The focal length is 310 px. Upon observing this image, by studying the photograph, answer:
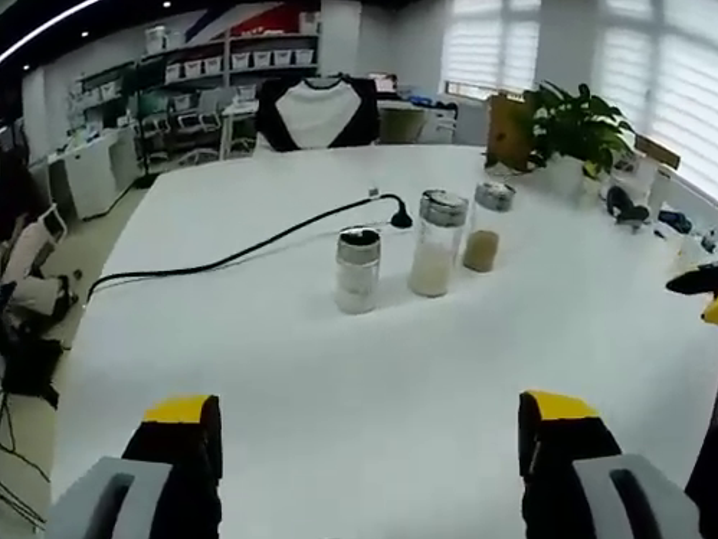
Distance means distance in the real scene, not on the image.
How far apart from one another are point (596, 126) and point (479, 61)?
3.040 meters

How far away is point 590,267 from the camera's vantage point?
0.440 m

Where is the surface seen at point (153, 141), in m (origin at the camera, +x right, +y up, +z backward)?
(-2.949, 1.782, -3.297)

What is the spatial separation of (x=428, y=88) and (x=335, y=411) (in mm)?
4596

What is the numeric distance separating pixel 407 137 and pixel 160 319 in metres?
3.286

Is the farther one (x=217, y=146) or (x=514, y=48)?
(x=217, y=146)

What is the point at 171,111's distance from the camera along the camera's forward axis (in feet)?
11.566

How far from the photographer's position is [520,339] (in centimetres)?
30.8

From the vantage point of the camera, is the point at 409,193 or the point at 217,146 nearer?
the point at 409,193

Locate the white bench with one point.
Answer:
[377, 355]

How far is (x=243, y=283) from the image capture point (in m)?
0.375

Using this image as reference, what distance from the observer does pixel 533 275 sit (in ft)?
1.354

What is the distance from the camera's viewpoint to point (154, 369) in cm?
25.1

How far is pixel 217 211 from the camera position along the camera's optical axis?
549mm

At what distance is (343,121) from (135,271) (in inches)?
34.40

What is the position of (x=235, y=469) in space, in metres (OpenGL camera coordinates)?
(-0.099, -0.156, -0.186)

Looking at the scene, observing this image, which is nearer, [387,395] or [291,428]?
[291,428]

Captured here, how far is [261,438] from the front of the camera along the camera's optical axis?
0.695ft
